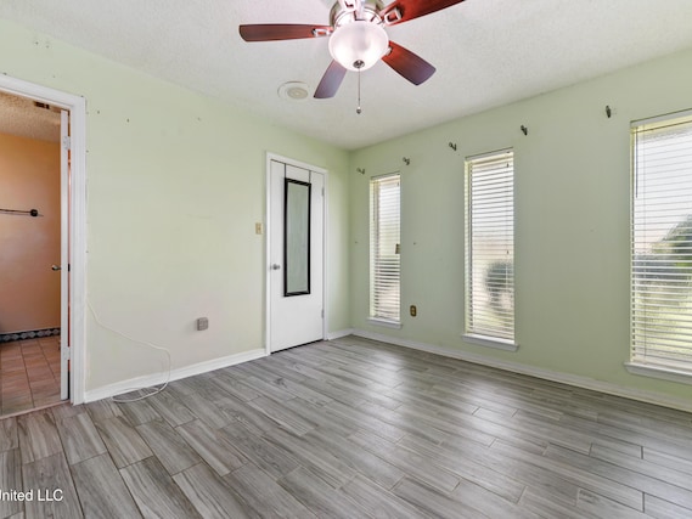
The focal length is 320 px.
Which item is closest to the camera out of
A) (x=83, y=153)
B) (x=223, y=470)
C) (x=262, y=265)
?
(x=223, y=470)

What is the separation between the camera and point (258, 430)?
6.56 feet

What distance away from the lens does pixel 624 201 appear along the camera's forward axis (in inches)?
98.4

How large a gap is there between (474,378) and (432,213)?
176 centimetres

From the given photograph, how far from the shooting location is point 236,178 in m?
3.22

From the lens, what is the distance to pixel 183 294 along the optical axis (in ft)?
9.35

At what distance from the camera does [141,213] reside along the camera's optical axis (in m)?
2.61

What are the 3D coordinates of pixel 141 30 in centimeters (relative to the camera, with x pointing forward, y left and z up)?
(211, 134, 150)

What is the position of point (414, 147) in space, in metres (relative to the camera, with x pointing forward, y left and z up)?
(3.78, -0.80, 1.31)

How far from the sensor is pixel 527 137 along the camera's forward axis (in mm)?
2957

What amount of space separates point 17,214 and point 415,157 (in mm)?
4896

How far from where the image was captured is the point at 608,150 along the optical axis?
256 cm

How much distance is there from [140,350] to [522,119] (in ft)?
12.8

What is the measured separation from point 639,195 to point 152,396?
4.04 m

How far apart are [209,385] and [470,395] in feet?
6.93

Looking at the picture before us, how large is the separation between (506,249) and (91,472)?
3.41m

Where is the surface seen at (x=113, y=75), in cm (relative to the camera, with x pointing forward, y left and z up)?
(247, 179, 141)

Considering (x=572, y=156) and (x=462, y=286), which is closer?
(x=572, y=156)

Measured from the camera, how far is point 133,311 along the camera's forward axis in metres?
2.57

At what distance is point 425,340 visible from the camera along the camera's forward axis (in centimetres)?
369

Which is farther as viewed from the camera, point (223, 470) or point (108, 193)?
point (108, 193)

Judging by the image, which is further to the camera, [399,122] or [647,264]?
[399,122]

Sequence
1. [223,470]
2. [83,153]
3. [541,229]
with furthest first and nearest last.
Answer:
[541,229] > [83,153] > [223,470]
